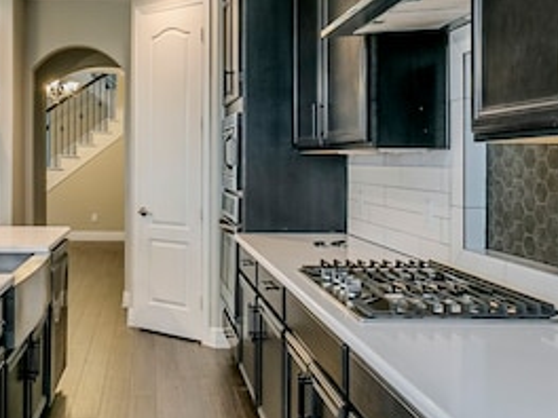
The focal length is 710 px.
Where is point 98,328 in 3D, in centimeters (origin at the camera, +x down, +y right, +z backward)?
(95, -145, -552)

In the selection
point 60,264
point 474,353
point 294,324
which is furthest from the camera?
point 60,264

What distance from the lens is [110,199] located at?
462 inches

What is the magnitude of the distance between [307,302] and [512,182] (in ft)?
2.72

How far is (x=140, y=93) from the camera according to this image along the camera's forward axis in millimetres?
5442

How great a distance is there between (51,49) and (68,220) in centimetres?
584

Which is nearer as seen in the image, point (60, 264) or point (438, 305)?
point (438, 305)

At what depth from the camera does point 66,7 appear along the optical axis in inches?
242

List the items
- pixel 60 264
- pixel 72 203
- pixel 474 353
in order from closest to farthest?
pixel 474 353 → pixel 60 264 → pixel 72 203

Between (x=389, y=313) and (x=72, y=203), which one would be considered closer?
(x=389, y=313)

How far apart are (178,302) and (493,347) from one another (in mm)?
3845

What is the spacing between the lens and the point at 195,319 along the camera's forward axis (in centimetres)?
521

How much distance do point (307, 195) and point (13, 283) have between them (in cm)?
214

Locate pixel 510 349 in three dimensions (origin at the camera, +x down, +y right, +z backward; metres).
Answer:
(0.30, 0.49, -1.68)

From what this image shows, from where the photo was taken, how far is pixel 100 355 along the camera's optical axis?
4724 mm

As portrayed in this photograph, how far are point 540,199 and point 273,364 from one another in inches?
49.2

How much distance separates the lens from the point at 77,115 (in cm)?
1186

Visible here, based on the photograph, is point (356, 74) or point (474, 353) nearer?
point (474, 353)

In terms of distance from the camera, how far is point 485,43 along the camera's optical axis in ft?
5.61

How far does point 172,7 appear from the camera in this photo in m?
5.28

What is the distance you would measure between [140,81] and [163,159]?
0.68m

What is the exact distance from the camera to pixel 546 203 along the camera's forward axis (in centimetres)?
230

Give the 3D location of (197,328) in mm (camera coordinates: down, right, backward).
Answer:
(873, -617, -5201)
